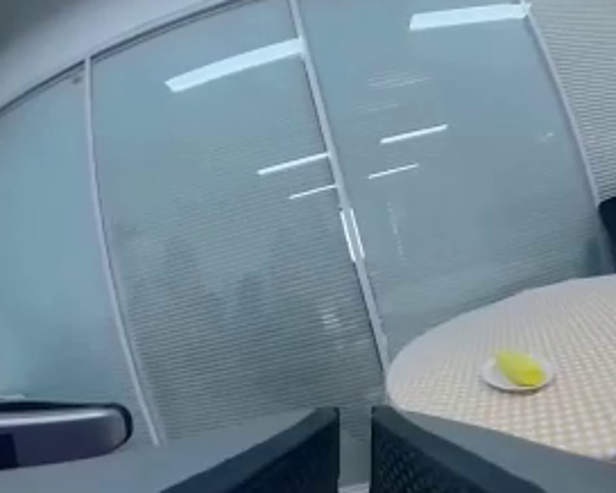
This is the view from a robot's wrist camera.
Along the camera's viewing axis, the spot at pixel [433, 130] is 1.30 meters out.
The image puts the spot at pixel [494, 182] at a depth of 1.26 meters.
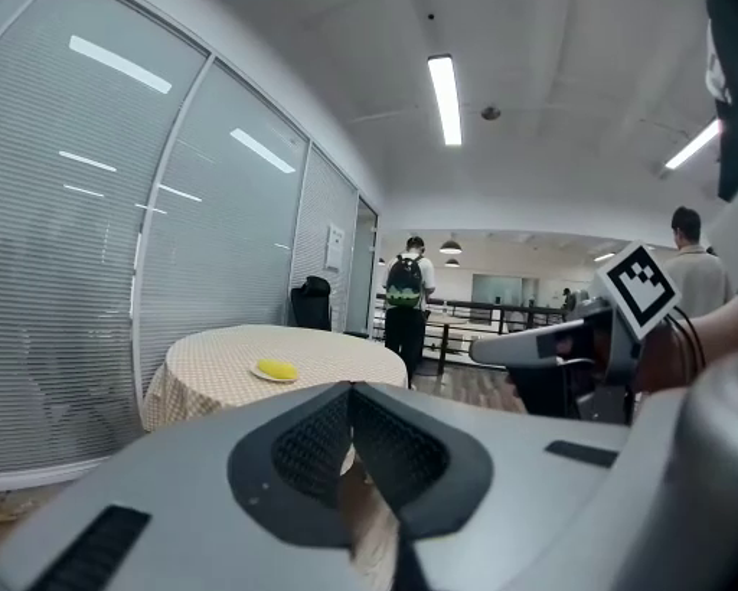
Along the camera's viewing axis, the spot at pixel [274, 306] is 1.57 meters out.
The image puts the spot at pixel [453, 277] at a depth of 4.23 meters.
